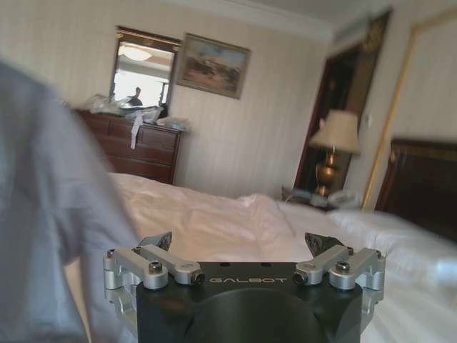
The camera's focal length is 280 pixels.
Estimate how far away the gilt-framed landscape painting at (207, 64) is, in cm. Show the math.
Physical size ≈ 82.0 cm
Edge pixels: (180, 58), (245, 74)
Size in the image = sqrt((245 - 180)^2 + (74 - 58)^2) = 67 px
Depth = focal length * physical size / size in the image = 280 * 82.0 / 67 = 342.7 cm
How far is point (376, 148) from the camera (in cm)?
220.3
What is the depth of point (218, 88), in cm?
349.4
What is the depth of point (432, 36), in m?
1.849
